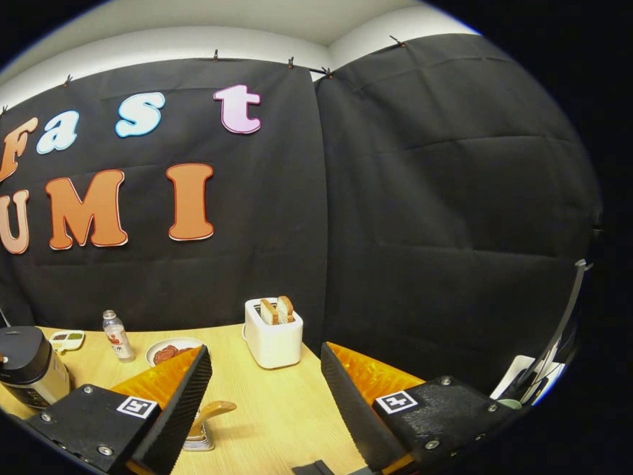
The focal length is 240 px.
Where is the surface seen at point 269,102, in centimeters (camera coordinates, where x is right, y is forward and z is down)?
(-15.9, 82.2, -66.6)

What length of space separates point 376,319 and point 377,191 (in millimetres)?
514

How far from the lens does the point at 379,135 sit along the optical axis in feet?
2.501

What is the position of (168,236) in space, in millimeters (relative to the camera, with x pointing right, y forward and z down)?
(-507, 678, -10)

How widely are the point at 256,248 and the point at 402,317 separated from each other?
0.605 meters

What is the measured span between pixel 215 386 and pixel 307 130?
1.100 meters

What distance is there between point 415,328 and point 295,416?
490 millimetres

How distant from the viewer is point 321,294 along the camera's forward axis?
40.33 inches

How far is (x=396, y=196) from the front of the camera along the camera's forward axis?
0.737 m

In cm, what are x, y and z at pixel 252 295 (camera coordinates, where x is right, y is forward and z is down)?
(-24.8, 86.4, 26.4)

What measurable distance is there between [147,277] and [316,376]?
676 millimetres

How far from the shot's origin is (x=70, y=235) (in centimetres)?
45.4

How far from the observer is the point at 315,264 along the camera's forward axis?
3.274ft

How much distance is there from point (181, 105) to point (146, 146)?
234mm

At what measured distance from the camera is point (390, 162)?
2.438 ft

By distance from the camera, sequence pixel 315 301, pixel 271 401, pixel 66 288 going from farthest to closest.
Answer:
pixel 315 301 > pixel 66 288 > pixel 271 401

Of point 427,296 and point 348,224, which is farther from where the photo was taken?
point 348,224

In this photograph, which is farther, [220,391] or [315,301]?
[315,301]

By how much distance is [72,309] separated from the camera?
0.458 m

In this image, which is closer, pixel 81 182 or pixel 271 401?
pixel 271 401

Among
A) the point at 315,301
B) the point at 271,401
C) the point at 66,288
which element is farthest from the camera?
the point at 315,301

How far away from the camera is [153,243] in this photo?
0.649 metres

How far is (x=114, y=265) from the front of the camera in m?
0.569
